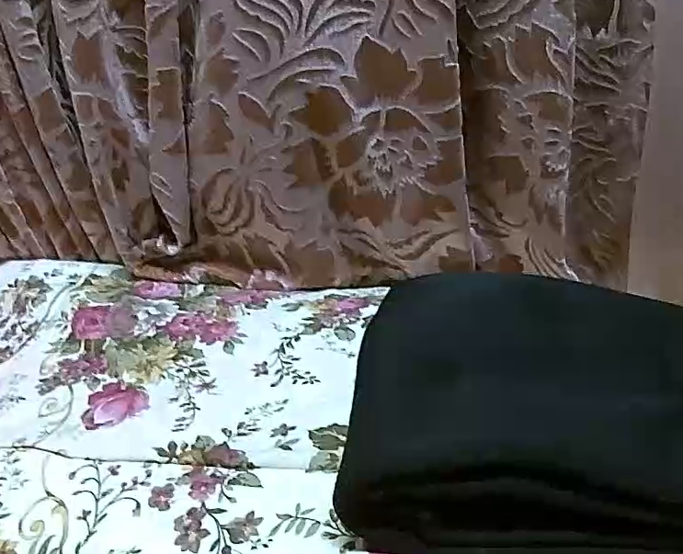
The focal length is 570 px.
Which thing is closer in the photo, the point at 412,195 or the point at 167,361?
the point at 167,361

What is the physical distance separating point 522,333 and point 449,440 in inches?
4.80

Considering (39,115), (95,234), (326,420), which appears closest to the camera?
(326,420)

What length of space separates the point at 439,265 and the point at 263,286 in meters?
0.18

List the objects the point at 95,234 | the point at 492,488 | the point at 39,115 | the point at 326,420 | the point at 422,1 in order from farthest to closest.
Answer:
the point at 95,234 → the point at 39,115 → the point at 422,1 → the point at 326,420 → the point at 492,488

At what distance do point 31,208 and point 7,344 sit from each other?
0.17 m

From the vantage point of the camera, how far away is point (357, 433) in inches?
10.48

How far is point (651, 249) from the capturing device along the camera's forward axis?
494 millimetres

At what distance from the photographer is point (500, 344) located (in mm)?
330

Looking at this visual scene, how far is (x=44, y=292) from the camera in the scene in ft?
1.79

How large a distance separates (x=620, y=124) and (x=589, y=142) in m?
0.04

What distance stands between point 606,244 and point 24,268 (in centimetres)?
64.2

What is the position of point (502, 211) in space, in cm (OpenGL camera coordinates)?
(15.4, 6.8, -53.6)

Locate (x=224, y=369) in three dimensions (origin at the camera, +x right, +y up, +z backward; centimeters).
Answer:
(-9.0, -6.9, -42.4)

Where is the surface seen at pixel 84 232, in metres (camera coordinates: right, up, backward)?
(-0.287, 0.062, -0.595)

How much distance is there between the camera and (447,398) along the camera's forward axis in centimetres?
27.9

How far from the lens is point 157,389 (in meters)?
0.41

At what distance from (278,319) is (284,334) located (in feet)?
0.10

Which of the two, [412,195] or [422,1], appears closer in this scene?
[422,1]

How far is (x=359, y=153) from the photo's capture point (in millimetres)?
509

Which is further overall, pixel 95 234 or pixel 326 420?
pixel 95 234

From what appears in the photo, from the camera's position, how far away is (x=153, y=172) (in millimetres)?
548

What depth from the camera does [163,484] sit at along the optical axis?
30.7cm
